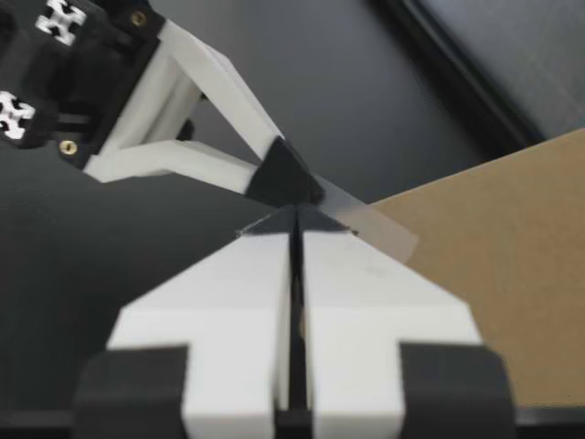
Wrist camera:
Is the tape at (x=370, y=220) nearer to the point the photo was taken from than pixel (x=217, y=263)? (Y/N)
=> N.
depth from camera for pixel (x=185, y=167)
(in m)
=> 0.232 meters.
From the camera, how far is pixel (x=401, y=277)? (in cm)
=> 7.8 centimeters.
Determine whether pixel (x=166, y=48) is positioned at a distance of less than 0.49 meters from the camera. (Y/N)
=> Y.
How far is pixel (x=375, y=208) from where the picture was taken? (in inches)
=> 9.7 inches.
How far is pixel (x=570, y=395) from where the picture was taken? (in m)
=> 0.208 meters.
